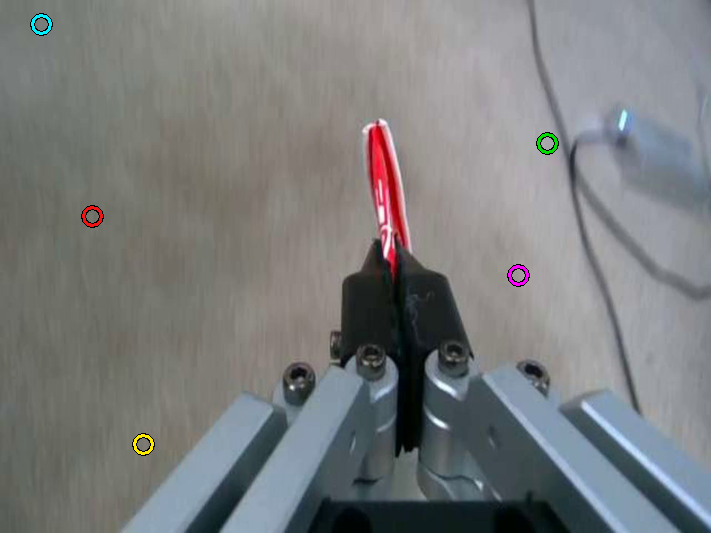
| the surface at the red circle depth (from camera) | 324 millimetres |
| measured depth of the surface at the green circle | 717 millimetres |
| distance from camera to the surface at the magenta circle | 531 millimetres |
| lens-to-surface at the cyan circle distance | 372 millimetres |
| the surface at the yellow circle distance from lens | 280 millimetres |
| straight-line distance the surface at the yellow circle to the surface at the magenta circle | 487 millimetres |
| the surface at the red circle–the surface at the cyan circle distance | 183 millimetres |
